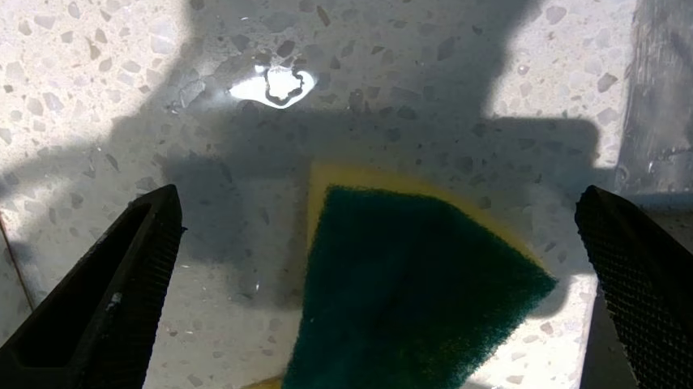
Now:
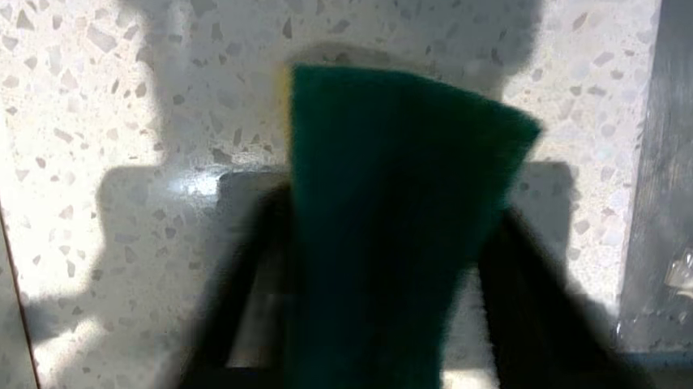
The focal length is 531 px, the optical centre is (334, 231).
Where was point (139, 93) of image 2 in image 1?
out of view
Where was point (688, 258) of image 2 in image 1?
out of view
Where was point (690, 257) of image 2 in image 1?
out of view
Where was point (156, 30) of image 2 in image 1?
out of view
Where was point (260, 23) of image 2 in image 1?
out of view
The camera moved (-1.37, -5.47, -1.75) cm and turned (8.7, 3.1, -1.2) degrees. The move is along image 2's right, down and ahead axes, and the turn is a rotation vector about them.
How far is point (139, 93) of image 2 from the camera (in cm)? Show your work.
Match in image 1: out of view, so can't triangulate
Depth by eye ~ 12.5 cm
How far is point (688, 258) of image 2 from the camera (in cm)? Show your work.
Match in image 1: out of view, so can't triangulate
Depth by eye ~ 36.1 cm
